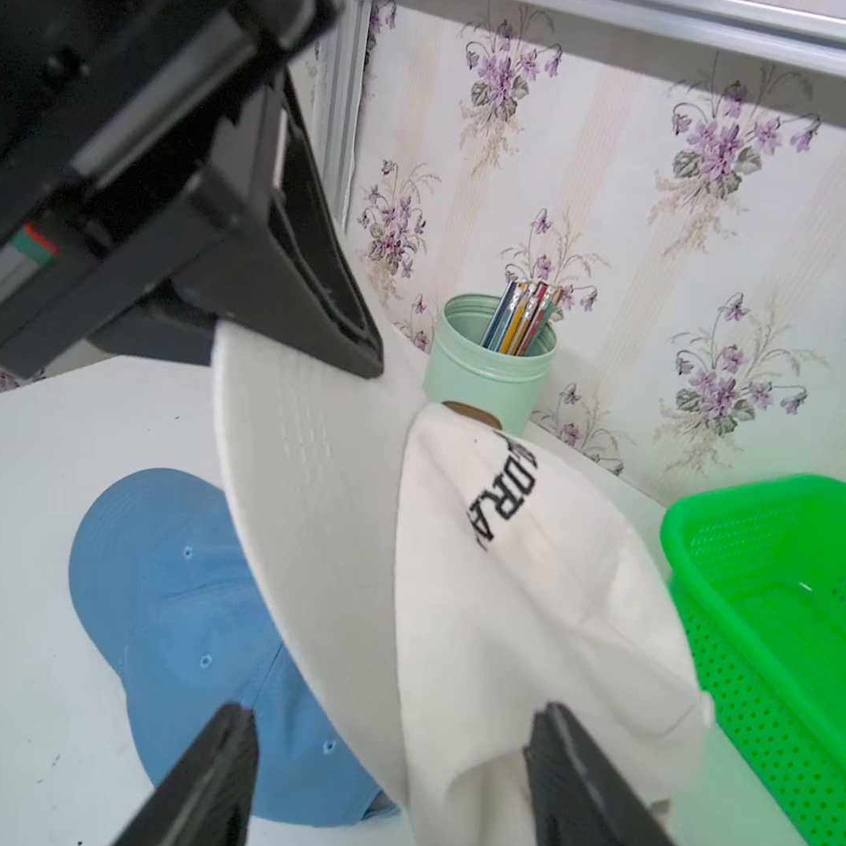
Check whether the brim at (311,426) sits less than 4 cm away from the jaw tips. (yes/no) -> no
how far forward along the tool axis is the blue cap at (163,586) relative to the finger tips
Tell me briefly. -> Estimated 15.9 cm.
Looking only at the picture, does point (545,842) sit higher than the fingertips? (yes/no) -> No.
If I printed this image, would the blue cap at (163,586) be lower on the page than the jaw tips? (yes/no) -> No.
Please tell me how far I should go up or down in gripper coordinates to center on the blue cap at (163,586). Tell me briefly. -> Move the gripper 11.4 cm down.
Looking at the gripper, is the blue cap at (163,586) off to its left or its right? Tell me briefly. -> Confirmed: left.
